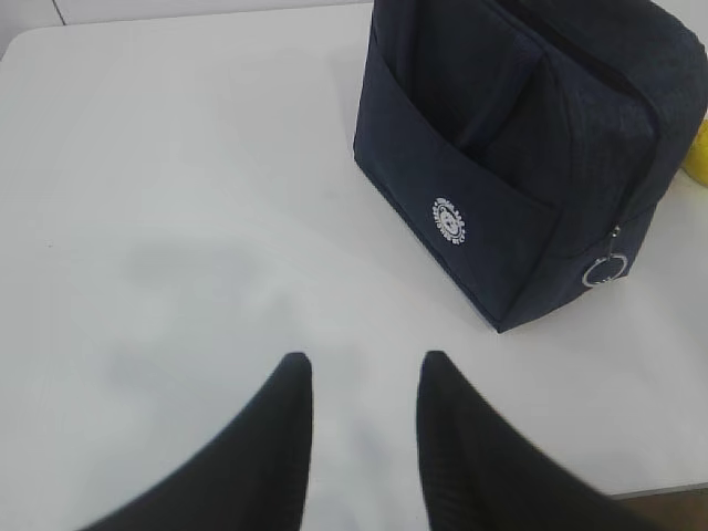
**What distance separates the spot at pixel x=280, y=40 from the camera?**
roughly 598 millimeters

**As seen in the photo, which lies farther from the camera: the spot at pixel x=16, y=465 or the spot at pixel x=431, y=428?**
the spot at pixel x=16, y=465

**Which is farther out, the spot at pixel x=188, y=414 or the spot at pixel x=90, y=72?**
the spot at pixel x=90, y=72

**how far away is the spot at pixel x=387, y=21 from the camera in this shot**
roughly 362 millimeters

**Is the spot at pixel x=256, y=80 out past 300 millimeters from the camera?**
yes

